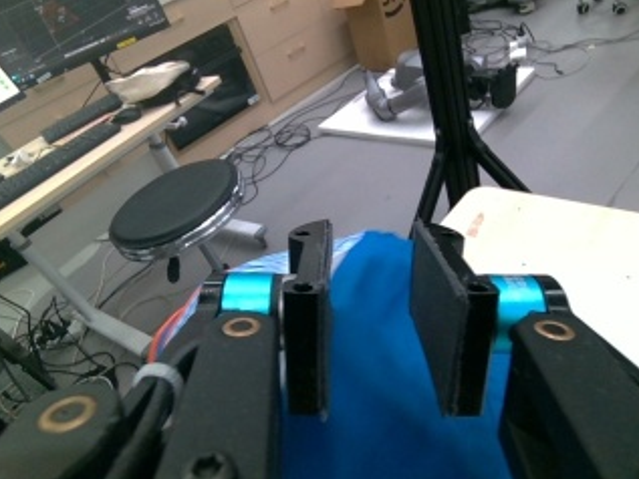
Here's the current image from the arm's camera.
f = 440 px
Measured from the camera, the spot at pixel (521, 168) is 158 centimeters away.
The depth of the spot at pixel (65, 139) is 139 centimeters.
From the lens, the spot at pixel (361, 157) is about 201 centimeters away.
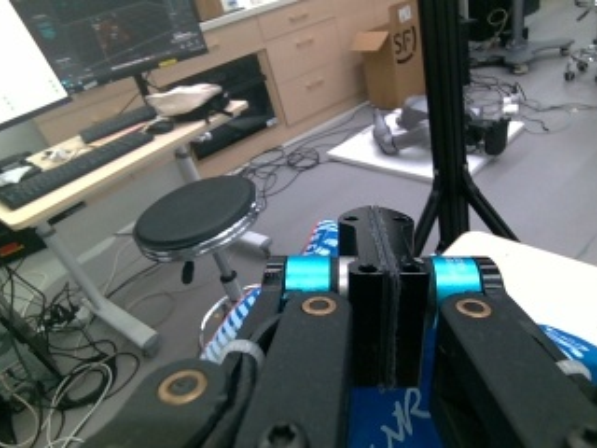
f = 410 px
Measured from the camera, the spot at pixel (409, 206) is 179 centimeters away.
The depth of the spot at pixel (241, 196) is 102 centimeters.
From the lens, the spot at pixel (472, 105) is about 228 centimeters away.
